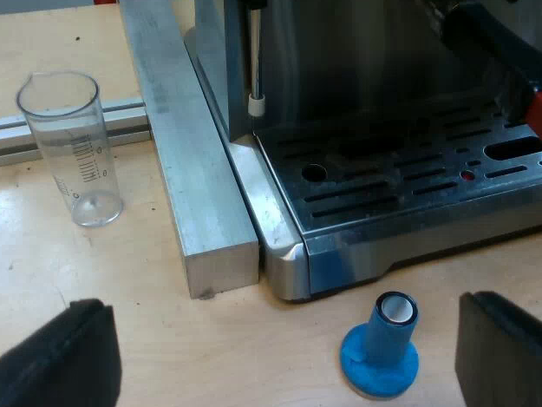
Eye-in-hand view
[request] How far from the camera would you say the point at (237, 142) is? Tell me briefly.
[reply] 16.5 inches from the camera.
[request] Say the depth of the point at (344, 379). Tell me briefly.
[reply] Close to 13.4 inches.
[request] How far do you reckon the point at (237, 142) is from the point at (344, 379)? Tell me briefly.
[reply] About 7.7 inches.
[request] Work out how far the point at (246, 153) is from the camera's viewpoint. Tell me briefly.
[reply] 16.2 inches, roughly.
